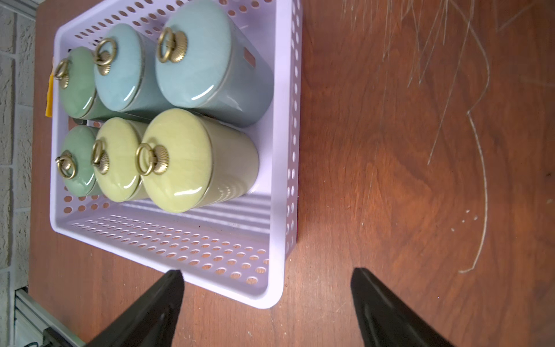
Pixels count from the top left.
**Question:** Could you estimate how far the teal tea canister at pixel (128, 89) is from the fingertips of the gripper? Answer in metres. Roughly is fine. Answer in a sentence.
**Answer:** The teal tea canister at pixel (128, 89) is located 0.20 m from the end effector's fingertips.

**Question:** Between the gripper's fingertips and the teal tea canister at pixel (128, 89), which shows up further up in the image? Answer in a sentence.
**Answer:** In the image, the teal tea canister at pixel (128, 89) appears further up.

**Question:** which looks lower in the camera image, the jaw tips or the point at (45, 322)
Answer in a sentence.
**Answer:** In the camera image, the point at (45, 322) appears lower than the jaw tips.

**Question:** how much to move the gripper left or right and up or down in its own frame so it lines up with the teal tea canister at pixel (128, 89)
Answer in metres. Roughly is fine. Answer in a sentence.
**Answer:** Aligning the claw with the teal tea canister at pixel (128, 89) in the tool frame takes 0.13 m left and 0.07 m up.

